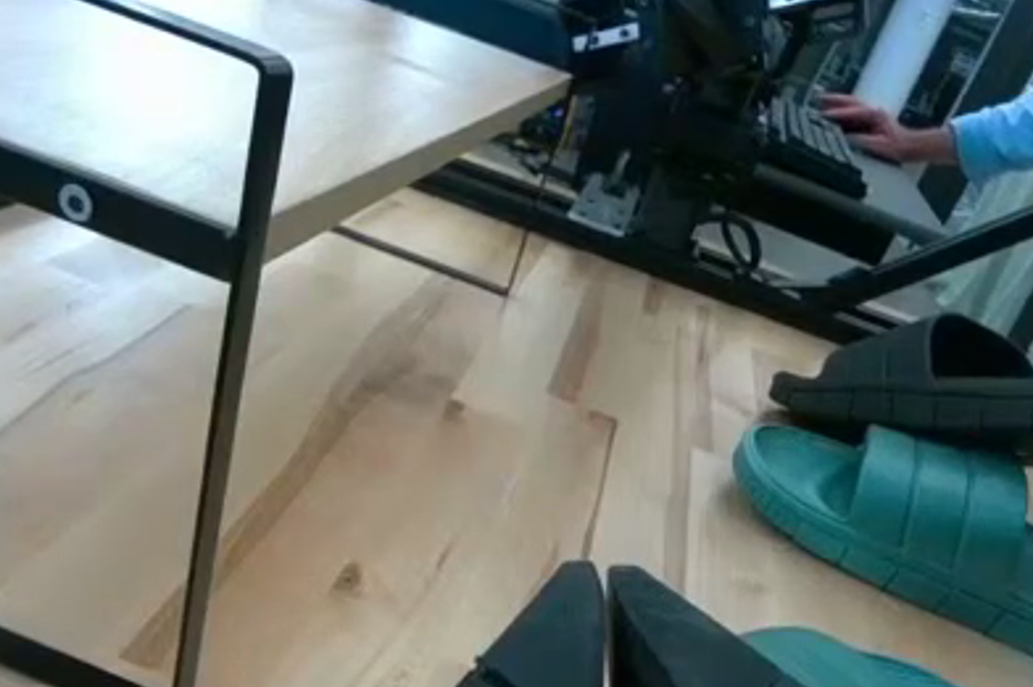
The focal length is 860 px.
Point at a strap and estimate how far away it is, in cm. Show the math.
Location: (936, 493)
Edges: (856, 486), (1027, 531)
Apparent span = sqrt((1027 - 856)^2 + (531 - 486)^2) = 177 px
True span ≈ 8.5 cm
Distance = focal length * true span / apparent span = 860 * 8.5 / 177 = 41.3 cm
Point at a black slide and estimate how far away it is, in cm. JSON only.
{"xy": [936, 380], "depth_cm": 44.3}
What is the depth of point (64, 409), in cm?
34.7
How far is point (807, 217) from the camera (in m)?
0.971
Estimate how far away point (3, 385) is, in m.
0.349
